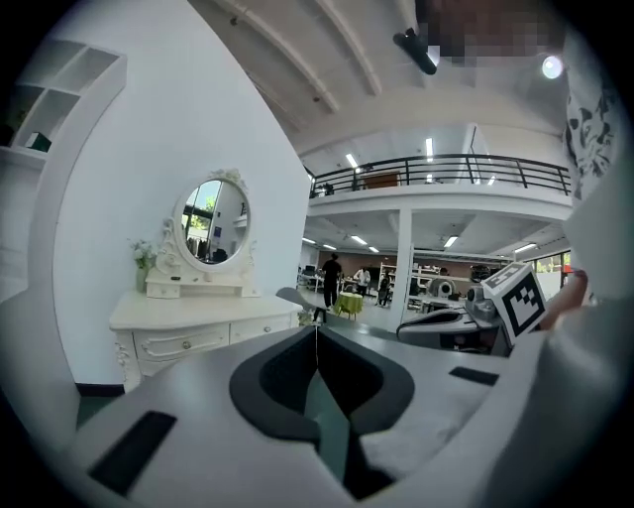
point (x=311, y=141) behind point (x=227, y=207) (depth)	333 centimeters
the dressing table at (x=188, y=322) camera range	45 centimeters
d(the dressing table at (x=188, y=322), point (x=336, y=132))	526 centimeters
